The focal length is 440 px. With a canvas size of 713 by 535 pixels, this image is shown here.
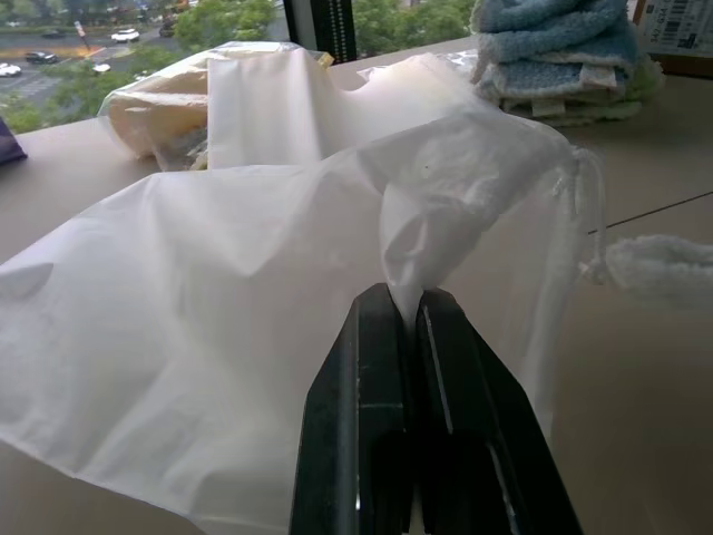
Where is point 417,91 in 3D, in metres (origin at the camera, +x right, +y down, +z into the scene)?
(0.055, -0.168, 0.411)

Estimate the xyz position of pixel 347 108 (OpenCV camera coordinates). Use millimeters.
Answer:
(-11, -152, 412)

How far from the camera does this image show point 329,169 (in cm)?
12.4

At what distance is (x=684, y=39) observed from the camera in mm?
393

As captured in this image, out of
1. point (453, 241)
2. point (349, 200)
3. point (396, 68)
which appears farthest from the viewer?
point (396, 68)

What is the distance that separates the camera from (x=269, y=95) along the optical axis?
1.040 feet

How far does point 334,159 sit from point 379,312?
6.5 cm

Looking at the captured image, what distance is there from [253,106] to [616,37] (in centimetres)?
28.0

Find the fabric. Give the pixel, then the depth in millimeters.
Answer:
[255, 268], 120 millimeters

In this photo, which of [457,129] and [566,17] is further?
[566,17]

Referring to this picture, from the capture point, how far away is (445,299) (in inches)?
3.06

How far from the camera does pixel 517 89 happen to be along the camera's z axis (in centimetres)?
35.0

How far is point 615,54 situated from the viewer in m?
0.325

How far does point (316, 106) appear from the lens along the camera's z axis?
0.317 metres

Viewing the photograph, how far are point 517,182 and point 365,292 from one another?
0.166ft

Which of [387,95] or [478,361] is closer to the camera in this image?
[478,361]

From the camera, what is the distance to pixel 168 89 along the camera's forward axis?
0.408 meters
